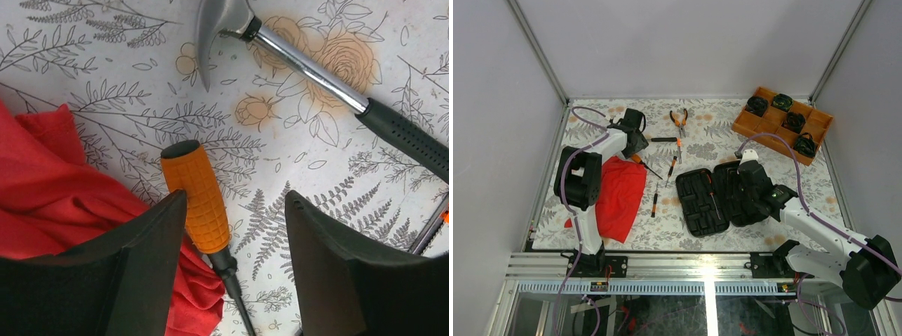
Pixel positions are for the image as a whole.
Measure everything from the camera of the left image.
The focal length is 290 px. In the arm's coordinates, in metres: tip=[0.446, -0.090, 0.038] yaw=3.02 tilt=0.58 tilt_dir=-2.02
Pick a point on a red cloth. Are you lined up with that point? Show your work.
Red cloth: pixel (53, 194)
Where the gripper would land: (226, 175)
Gap right in the picture ≈ -0.086 m
Gap up in the picture ≈ 0.007 m (as if seen from straight overhead; perspective puts the point's pixel below the landing spot)
Picture right, in the arm's axes = (cos(yaw), sin(yaw)) = (cos(3.02), sin(3.02)) = (-0.993, 0.121)
Picture up, in the arm's axes = (-sin(yaw), cos(yaw)) = (-0.121, -0.993)
Move = gap right × picture right + gap up × picture up = -0.086 × (-0.993, 0.121) + 0.007 × (-0.121, -0.993) = (0.085, -0.017) m
Target = tip + move = (0.446, -0.090) + (0.085, -0.017) = (0.531, -0.107) m
Distance to move = √(0.085² + (-0.017)²) = 0.087 m
Lined up (within 0.02 m)? 0.087 ≥ 0.02, so no
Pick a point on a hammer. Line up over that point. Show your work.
Hammer: pixel (315, 75)
Where the gripper would land: (226, 175)
Gap right in the picture ≈ 0.046 m
Gap up in the picture ≈ 0.059 m
Picture right, in the arm's axes = (cos(yaw), sin(yaw)) = (cos(3.02), sin(3.02)) = (-0.993, 0.121)
Picture up, in the arm's axes = (-sin(yaw), cos(yaw)) = (-0.121, -0.993)
Move = gap right × picture right + gap up × picture up = 0.046 × (-0.993, 0.121) + 0.059 × (-0.121, -0.993) = (-0.053, -0.053) m
Target = tip + move = (0.446, -0.090) + (-0.053, -0.053) = (0.393, -0.143) m
Distance to move = √((-0.053)² + (-0.053)²) = 0.075 m
Lined up already (within 0.02 m)? 0.075 ≥ 0.02, so no
